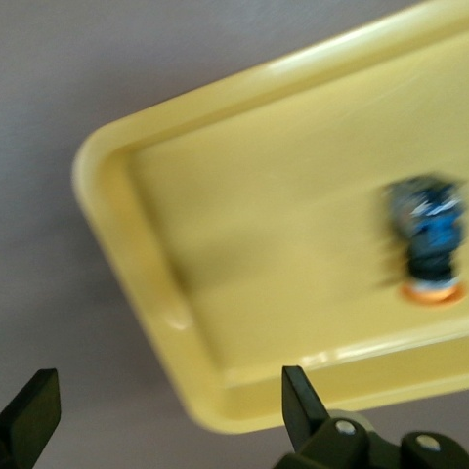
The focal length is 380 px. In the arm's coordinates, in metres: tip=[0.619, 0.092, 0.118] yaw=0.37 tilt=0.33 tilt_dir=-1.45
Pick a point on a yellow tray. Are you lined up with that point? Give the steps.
Yellow tray: at (234, 204)
Spot straight below the gripper: (192, 249)
Gap right in the picture: about 0.029 m
Gap up in the picture: about 0.035 m
Picture right, in the arm's axes = (cos(yaw), sin(yaw)) = (cos(0.37), sin(0.37)) = (0.932, 0.362)
Picture up, in the arm's axes = (-sin(yaw), cos(yaw)) = (-0.362, 0.932)
Move = gap right * picture right + gap up * picture up = 0.029 * (0.932, 0.362) + 0.035 * (-0.362, 0.932) = (0.014, 0.043) m
Target = tip + move = (0.619, 0.092) + (0.014, 0.043) = (0.633, 0.135) m
Length of the move = sqrt(0.014^2 + 0.043^2) = 0.045 m
Lined up (within 0.02 m)? 0.045 >= 0.02, so no
